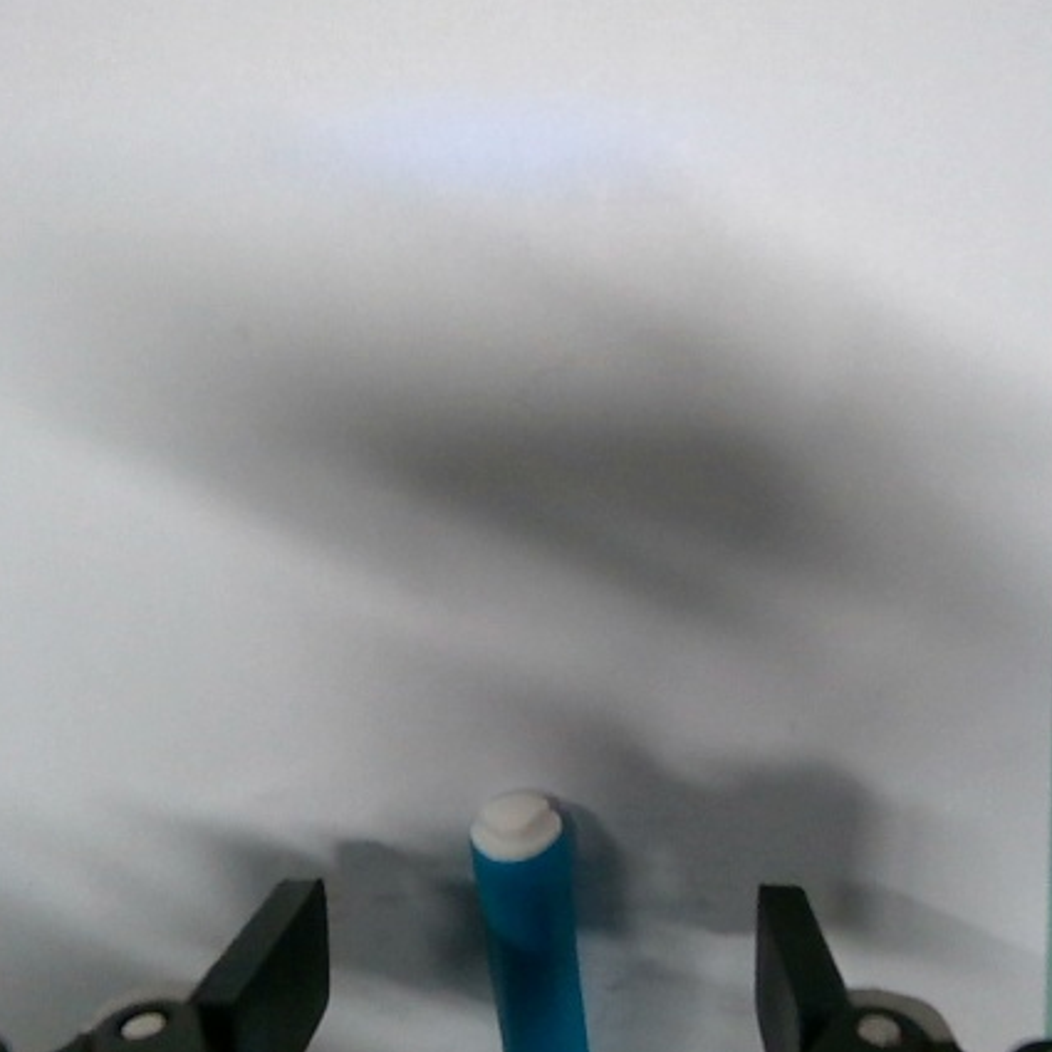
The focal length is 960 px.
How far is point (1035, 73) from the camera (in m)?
0.14
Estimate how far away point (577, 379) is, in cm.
14.9
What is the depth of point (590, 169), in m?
0.14
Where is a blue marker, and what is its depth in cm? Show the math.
Position in the image: (535, 1006)
Endpoints: (494, 985), (581, 977)
Size in pixels = √((581 − 494)² + (985 − 977)²) = 87 px
Real size ≈ 1.5 cm
Distance from the camera = focal length × real size / size in pixels = 960 × 1.5 / 87 = 16.6 cm
